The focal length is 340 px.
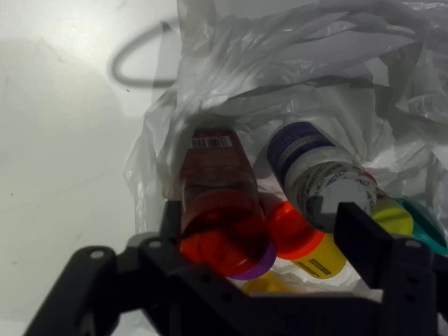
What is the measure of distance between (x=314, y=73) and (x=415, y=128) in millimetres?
101

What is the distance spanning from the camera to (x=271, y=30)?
209mm

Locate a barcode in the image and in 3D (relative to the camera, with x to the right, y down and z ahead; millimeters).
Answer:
[212, 142], at (-8, -17, 226)

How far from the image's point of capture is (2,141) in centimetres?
24.2

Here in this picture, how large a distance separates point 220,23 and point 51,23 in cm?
10.8

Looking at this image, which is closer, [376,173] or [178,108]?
[178,108]

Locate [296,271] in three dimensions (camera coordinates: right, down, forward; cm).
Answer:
(6.4, 9.2, 31.3)

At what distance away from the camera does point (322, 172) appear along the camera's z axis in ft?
0.631

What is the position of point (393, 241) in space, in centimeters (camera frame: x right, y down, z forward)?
(6.0, 2.6, 12.8)

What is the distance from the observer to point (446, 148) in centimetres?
25.4

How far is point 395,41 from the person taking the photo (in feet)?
0.728

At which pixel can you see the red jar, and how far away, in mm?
(218, 166), 201 mm

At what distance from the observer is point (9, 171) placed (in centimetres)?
25.3

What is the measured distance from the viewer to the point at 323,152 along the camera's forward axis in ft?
0.672

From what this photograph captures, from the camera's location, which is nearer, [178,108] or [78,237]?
[178,108]

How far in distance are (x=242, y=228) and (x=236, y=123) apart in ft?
0.305

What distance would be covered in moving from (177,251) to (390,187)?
0.755ft

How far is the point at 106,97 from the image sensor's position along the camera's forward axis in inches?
9.28
